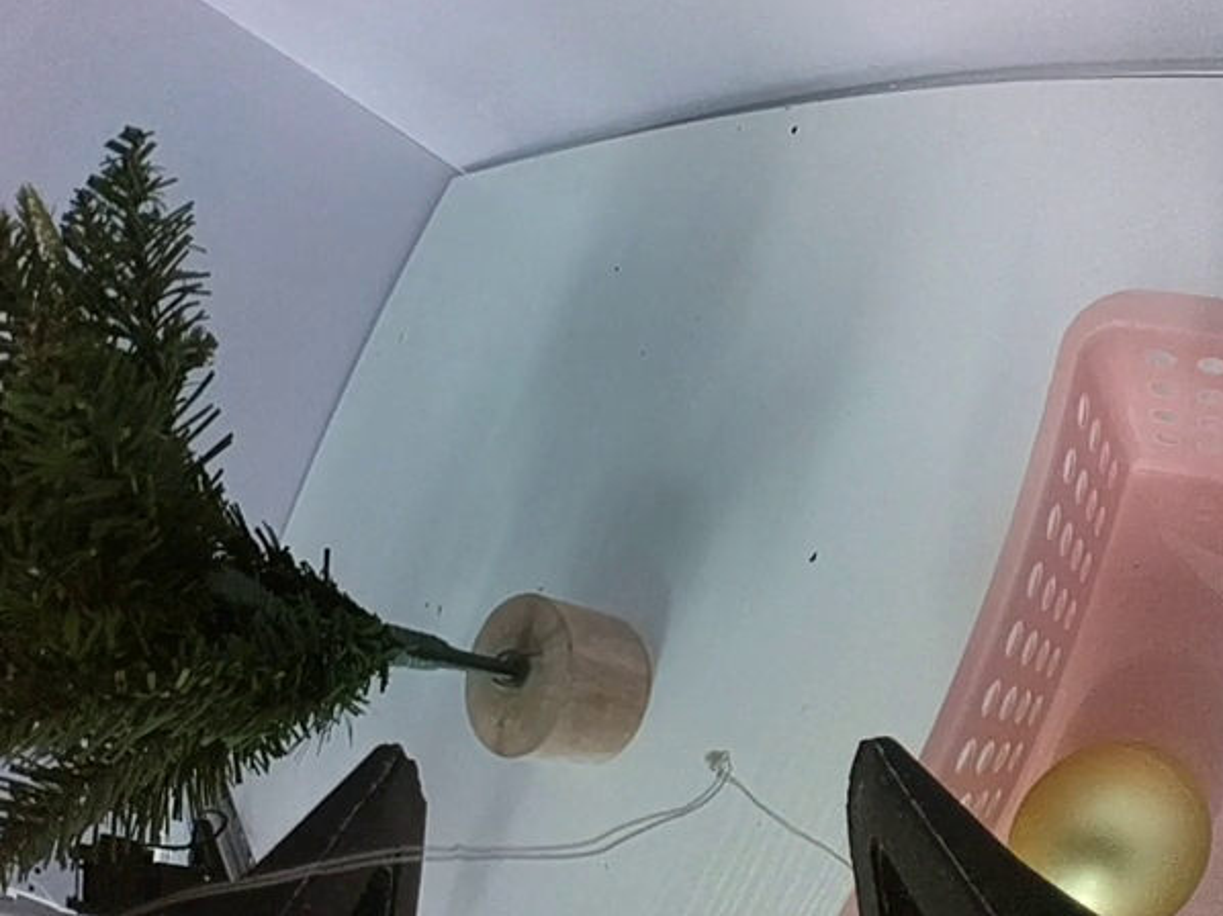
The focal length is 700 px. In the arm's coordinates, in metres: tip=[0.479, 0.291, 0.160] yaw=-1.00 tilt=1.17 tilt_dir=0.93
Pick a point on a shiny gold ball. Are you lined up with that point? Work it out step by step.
Shiny gold ball: at (1115, 829)
Spot straight below the gripper: (951, 782)
Gap right in the image: about 0.056 m
Gap up in the image: about -0.023 m
Image right, in the arm's axes = (cos(yaw), sin(yaw)) = (cos(-1.00), sin(-1.00)) = (0.540, -0.841)
Image up, in the arm's axes = (-sin(yaw), cos(yaw)) = (0.841, 0.540)
Move = gap right * image right + gap up * image up = 0.056 * (0.540, -0.841) + (-0.023) * (0.841, 0.540) = (0.011, -0.060) m
Target = tip + move = (0.479, 0.291) + (0.011, -0.060) = (0.490, 0.231) m
Length of the move = sqrt(0.011^2 + (-0.060)^2) = 0.061 m
Lined up (within 0.02 m)? 0.061 >= 0.02, so no
